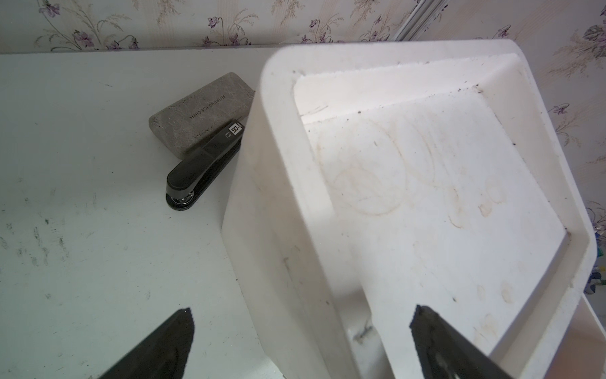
Input: Estimate depth: the spot at pixel [106, 9]. [centimeters] Answer in a sentence.
Output: The distance between the camera and the spot at pixel [106, 9] comes out to 33.5cm.
Input: Depth of the spot at pixel [409, 23] from the viewer? [centimeters] Answer in a sentence.
Output: Relative to the camera, the spot at pixel [409, 23] sits at a depth of 68.5cm.
Input: what is distance of the spot at pixel [348, 264] to the camera
[centimeters] Answer in a sentence.
Output: The z-distance from the camera to the spot at pixel [348, 264] is 8.7cm.
Input: Depth estimate for the spot at pixel [468, 96], please. [centimeters] Answer in a sentence.
Output: The photo places the spot at pixel [468, 96] at a depth of 20.9cm.
